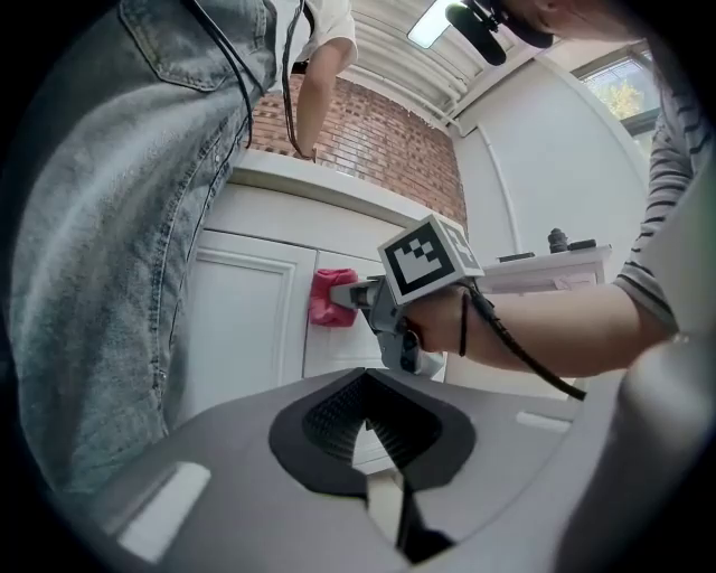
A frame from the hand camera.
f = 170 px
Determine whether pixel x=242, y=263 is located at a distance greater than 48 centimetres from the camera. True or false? False
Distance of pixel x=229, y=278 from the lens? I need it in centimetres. 22.3 centimetres
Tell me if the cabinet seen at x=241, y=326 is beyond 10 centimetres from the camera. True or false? True
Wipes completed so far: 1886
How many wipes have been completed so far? 1886 wipes
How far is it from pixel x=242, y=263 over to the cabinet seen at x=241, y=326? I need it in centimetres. 9.7 centimetres
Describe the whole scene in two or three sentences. Seen through a fisheye lens, a person in jeans stands at the left while another person reaches in from the right with a gripping device that has a black-and-white marker cube on it. The device holds a pink cloth near a white cabinet door. Behind them are a brick wall, white walls, a window and a ceiling with a bright light.
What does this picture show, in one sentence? A wide-angle view from a gripper shows two people beside white cabinets, with a second hand-held gripper holding a pink cloth against a cabinet door.
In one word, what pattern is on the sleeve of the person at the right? Stripes
